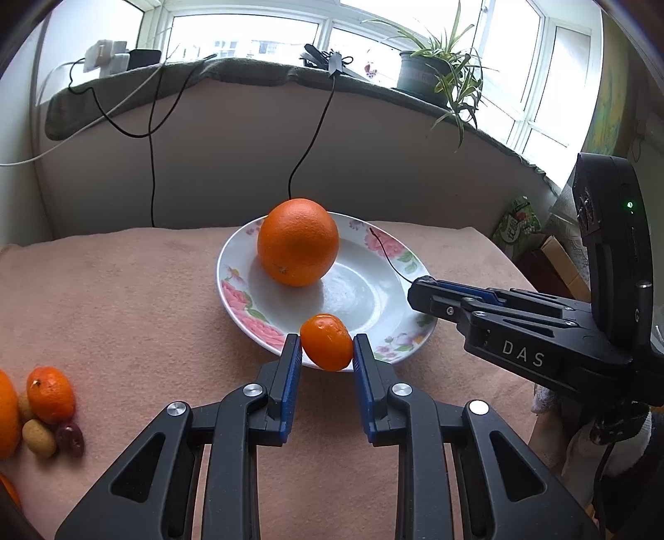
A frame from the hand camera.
Out of the point at (519, 421) and the point at (371, 258), closest to the camera is the point at (519, 421).
Out of the point at (277, 309) and the point at (182, 103), closest to the camera is the point at (277, 309).
The point at (533, 283) sits 620 millimeters from the camera.
The z-distance from the camera to the point at (233, 408) is 67 millimeters.
The vector from the point at (182, 103) to the point at (533, 283) has a length of 973 millimeters.
distance from the point at (519, 421) to the point at (311, 480) is roughly 178 millimeters
